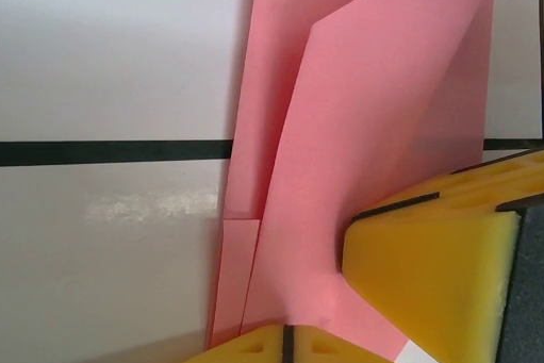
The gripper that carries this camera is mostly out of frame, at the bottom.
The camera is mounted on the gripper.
Input: Along the direction of approach, how far does the paper near column 368, row 96 lie ahead of the tips? No need to be exact. Tell me briefly.
Output: Roughly 0.04 metres.
Input: Which way should I jog the tool to line it up with the paper near column 368, row 96, left or right? Tell me briefly.
Output: The paper near column 368, row 96? right.
Input: In the wrist cam, what up/down offset separates the end effector's pointing axis from the paper near column 368, row 96? No need to be exact. Tell me briefly.
Output: You need 0.05 metres up.
